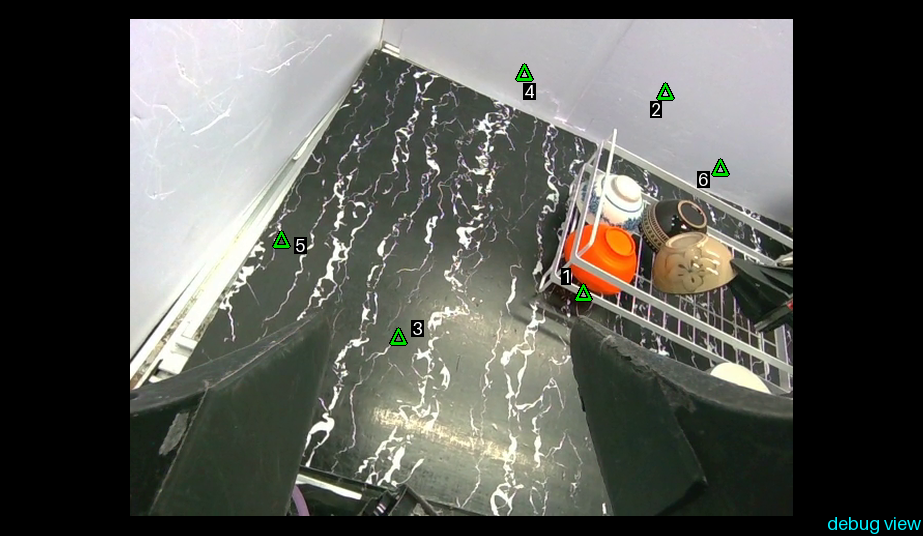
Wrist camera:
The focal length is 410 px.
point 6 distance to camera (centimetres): 82.9
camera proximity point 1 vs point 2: point 1
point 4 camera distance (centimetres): 77.1
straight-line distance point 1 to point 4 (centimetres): 46.0
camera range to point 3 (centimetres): 51.1
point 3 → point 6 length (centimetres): 75.7
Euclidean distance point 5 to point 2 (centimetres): 70.6
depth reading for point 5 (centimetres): 52.6
